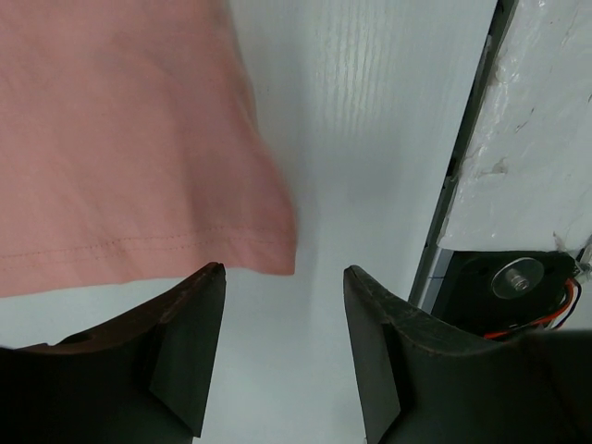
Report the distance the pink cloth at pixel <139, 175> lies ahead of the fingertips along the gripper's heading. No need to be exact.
3 cm.

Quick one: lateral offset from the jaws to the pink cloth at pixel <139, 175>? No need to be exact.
6 cm to the left.

